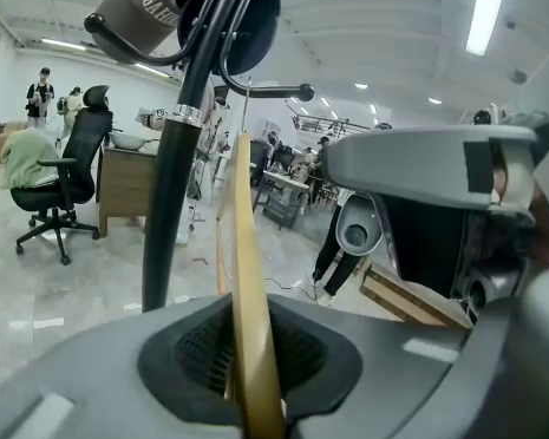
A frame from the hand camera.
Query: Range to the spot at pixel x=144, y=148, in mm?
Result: Close to 1150 mm.
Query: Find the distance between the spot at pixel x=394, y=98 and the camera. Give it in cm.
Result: I'd say 273.9 cm.
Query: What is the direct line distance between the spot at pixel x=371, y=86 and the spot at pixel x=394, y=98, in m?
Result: I get 0.519 m.
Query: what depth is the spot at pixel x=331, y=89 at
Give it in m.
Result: Looks like 3.285 m.
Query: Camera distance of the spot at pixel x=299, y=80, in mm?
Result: 3179 mm, roughly.
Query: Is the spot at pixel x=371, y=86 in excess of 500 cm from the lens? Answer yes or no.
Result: no
